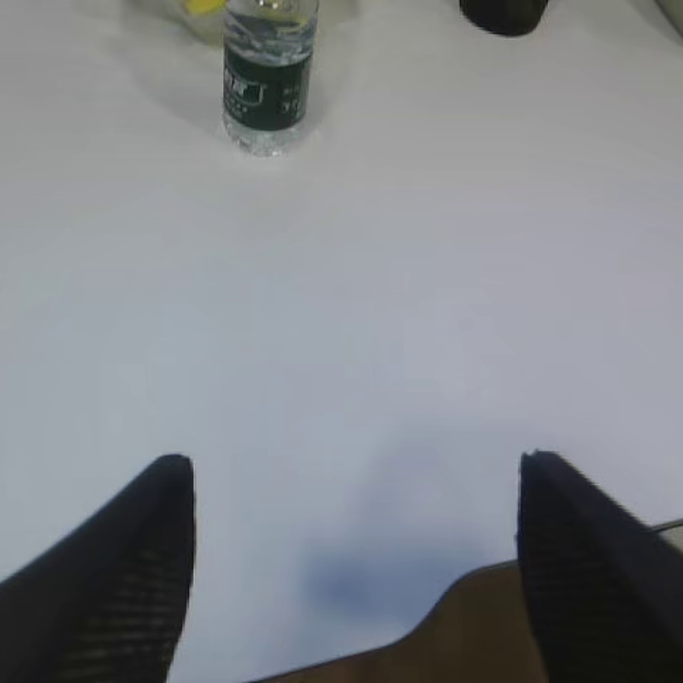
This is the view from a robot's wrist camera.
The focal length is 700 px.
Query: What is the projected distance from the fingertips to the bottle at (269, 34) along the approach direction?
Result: Approx. 14.4 inches.
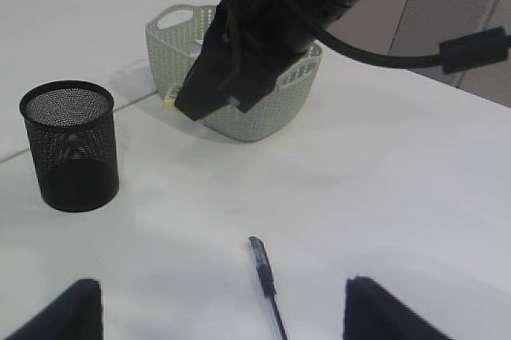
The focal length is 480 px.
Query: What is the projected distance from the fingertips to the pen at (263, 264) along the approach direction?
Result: Approx. 11.0 inches.
